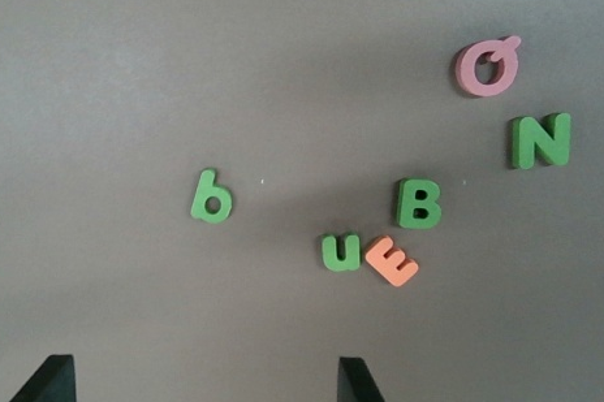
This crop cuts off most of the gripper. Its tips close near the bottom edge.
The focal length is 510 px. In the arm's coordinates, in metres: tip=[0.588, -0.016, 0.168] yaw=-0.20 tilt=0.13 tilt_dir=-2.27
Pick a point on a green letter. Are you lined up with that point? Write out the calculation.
Green letter: at (419, 212)
Going straight down, the gripper lands at: (237, 240)
Gap right in the picture ~ 0.117 m
Gap up in the picture ~ 0.020 m
Picture right, in the arm's axes = (cos(yaw), sin(yaw)) = (cos(-0.20), sin(-0.20)) = (0.980, -0.199)
Picture up, in the arm's axes = (-sin(yaw), cos(yaw)) = (0.199, 0.980)
Move = gap right * picture right + gap up * picture up = 0.117 * (0.980, -0.199) + 0.020 * (0.199, 0.980) = (0.119, -0.004) m
New position = tip + move = (0.588, -0.016) + (0.119, -0.004) = (0.707, -0.020) m
Distance to move = sqrt(0.119**2 + (-0.004)**2) = 0.119 m
Lined up (within 0.02 m)? 0.119 >= 0.02, so no
